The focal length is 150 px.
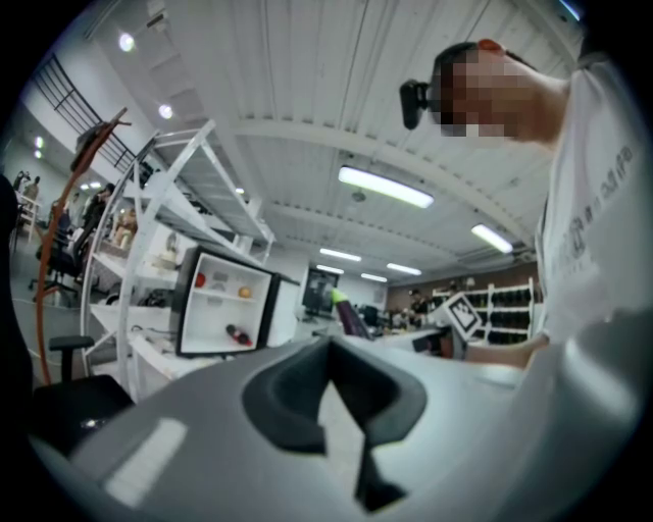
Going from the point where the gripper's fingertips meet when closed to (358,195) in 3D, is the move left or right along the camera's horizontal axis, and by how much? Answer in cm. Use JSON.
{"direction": "right", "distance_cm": 38.4}

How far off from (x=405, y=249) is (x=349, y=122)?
134.07 inches

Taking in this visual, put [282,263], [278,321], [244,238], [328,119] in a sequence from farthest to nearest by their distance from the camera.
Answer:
[282,263] → [244,238] → [328,119] → [278,321]

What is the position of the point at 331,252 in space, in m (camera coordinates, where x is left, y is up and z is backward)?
(-0.105, 0.253, -4.575)

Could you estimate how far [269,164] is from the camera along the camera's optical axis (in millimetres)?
2026

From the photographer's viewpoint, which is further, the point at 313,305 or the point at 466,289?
the point at 313,305

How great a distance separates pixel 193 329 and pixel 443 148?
2.567 metres

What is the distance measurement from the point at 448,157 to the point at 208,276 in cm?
243.2

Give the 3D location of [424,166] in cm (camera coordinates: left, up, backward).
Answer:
(-112.6, 109.2, -144.2)

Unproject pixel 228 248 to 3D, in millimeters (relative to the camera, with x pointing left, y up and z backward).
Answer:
(922, 116, -1281)

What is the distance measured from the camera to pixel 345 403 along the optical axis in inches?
3.34

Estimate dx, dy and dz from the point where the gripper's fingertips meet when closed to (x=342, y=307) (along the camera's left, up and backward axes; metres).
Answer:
(-0.016, -0.021, -0.129)

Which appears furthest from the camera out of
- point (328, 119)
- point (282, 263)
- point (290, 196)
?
point (282, 263)

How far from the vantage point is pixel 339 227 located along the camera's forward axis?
344.9cm

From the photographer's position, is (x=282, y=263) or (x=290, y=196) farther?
(x=282, y=263)

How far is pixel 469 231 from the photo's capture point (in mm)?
2413

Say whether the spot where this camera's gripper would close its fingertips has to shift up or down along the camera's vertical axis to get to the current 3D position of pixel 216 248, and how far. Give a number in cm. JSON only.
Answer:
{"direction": "up", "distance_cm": 18.3}

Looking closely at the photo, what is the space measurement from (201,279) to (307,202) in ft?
8.546

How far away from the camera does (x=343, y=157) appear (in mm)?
1726

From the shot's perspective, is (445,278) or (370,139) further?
(445,278)

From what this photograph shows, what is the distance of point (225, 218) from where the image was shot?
1746 mm

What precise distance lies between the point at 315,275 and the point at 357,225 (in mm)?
2935

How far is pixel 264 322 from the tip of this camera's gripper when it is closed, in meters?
0.782

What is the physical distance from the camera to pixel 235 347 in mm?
649

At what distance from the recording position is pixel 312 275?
18.515 ft

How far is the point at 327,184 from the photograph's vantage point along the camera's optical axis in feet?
7.488

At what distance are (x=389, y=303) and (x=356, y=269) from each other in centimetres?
189.3
